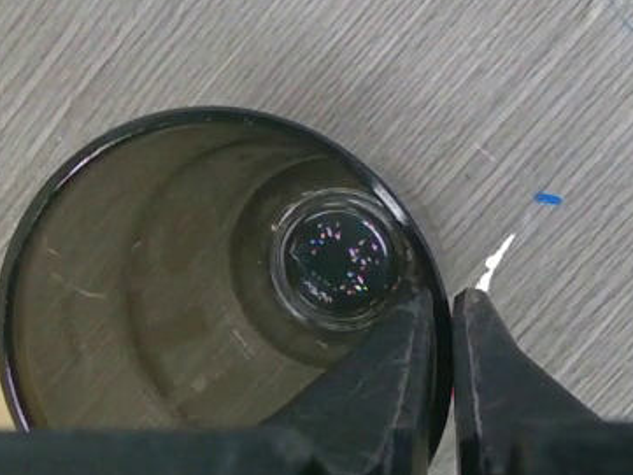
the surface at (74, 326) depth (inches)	6.6
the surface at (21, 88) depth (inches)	10.4
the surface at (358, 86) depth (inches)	9.0
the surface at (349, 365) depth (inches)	4.1
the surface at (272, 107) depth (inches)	9.4
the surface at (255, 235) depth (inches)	7.7
